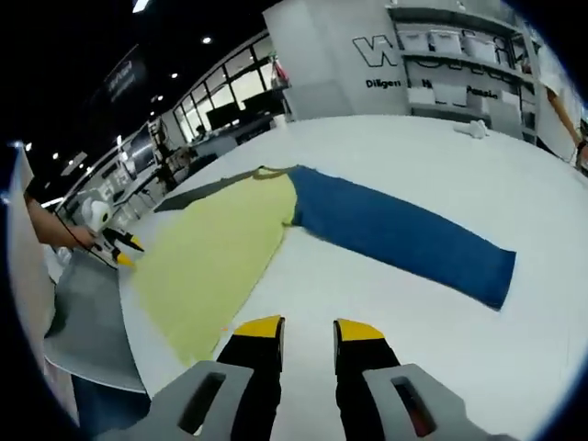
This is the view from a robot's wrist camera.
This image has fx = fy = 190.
Q1. For the surface at (x=434, y=343) and the surface at (x=273, y=114), which is farther from the camera?
Options: the surface at (x=273, y=114) | the surface at (x=434, y=343)
A1. the surface at (x=273, y=114)

Q2. Work out whether the surface at (x=425, y=288) or the surface at (x=356, y=195) is the more distant one.
Options: the surface at (x=356, y=195) | the surface at (x=425, y=288)
A2. the surface at (x=356, y=195)

Q3. Give me the depth of the surface at (x=286, y=157).
Options: 30.6 centimeters | 99.6 centimeters | 55.2 centimeters
A3. 55.2 centimeters

Q4. Find the depth of the surface at (x=205, y=164).
Options: 247.8 centimeters | 502.2 centimeters
A4. 247.8 centimeters

Q5. Depth reading at the surface at (x=428, y=301)?
Options: 15.1 centimeters | 7.7 centimeters
A5. 15.1 centimeters

Q6. I'd like to know the distance between the surface at (x=273, y=114) and the surface at (x=434, y=343).
Options: 779.3 centimeters | 286.2 centimeters | 472.3 centimeters
A6. 286.2 centimeters

